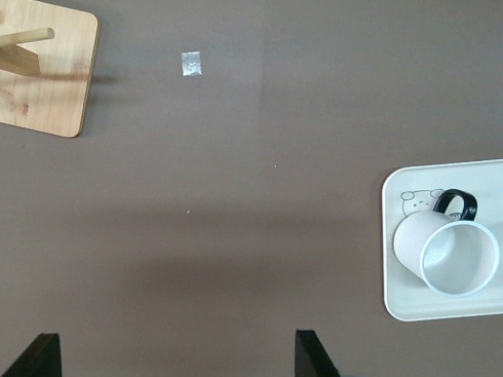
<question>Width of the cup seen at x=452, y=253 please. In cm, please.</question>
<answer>It's about 9.4 cm across.</answer>
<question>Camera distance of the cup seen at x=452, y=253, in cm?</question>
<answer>54.6 cm, roughly.</answer>
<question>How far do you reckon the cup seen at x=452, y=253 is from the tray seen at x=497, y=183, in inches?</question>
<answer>Roughly 4.4 in in a straight line.</answer>
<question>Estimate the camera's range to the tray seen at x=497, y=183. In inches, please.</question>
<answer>21.1 in or so.</answer>
